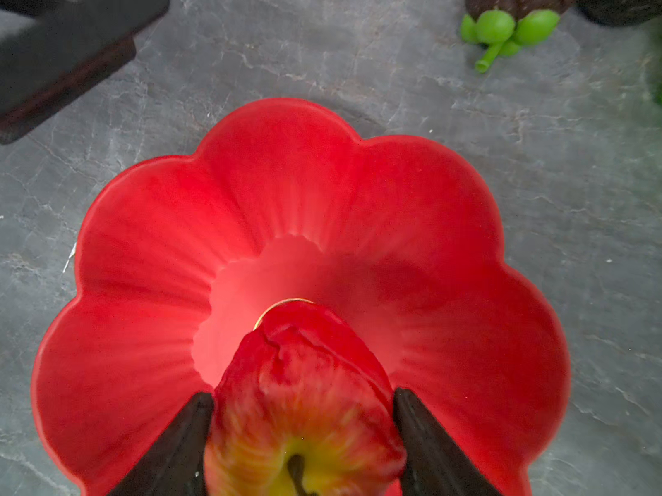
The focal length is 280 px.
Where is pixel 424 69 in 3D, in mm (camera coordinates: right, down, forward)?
(63, -116, 199)

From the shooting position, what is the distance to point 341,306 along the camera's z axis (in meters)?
0.184

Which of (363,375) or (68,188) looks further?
(68,188)

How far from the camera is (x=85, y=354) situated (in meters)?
0.133

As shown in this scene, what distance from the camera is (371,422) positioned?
82 mm

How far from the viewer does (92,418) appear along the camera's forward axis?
133mm

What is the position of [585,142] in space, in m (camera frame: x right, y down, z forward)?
(0.166, -0.066, 0.204)

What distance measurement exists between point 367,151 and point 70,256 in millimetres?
209

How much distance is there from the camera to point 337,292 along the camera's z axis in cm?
18.4

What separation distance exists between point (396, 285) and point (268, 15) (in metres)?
0.198

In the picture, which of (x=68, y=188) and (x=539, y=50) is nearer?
(x=68, y=188)

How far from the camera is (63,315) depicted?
0.124 metres

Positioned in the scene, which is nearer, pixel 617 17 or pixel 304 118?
pixel 304 118

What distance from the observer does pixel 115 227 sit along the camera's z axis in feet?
0.438

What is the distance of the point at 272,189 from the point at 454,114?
13.4 centimetres

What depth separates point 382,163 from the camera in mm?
149

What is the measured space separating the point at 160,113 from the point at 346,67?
135 mm
